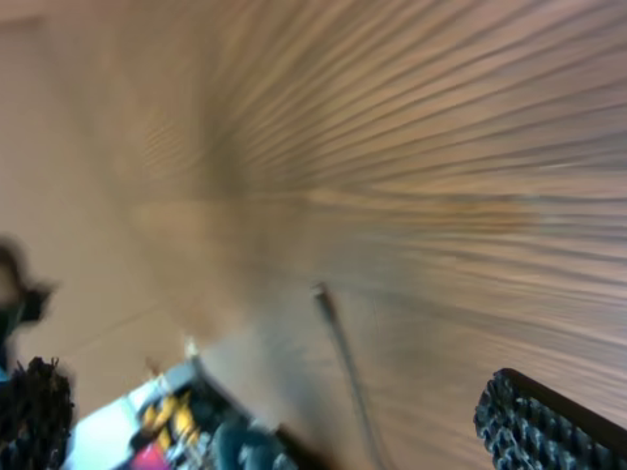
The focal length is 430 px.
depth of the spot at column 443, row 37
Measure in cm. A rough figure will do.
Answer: 17 cm.
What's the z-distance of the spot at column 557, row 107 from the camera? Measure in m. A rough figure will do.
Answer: 0.15 m.
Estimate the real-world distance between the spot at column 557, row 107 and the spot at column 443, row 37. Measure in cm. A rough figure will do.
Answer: 5 cm.
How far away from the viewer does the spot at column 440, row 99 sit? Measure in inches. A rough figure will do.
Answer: 7 in.
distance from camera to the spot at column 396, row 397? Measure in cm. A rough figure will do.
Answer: 32 cm.
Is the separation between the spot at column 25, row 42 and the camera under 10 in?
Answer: Nope.
